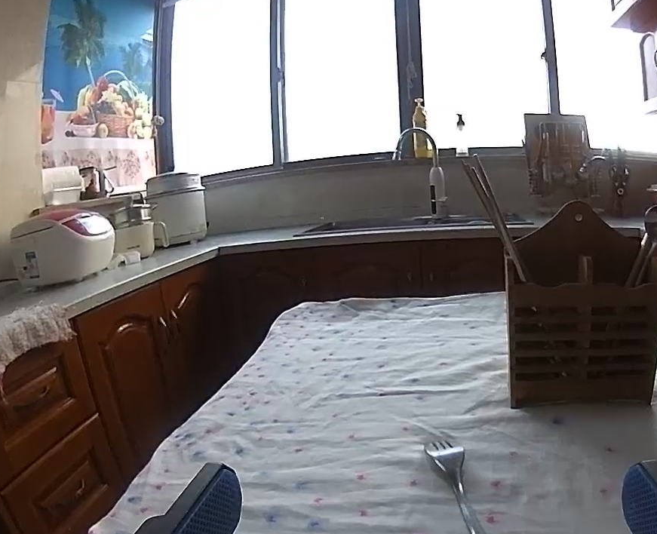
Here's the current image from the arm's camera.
the wooden slatted utensil holder camera depth ... 36.2 centimetres
steel fork position in the image ... (476, 529)
range the white floral cloth at (350, 389) to pixel (189, 404) ... 105.6 centimetres
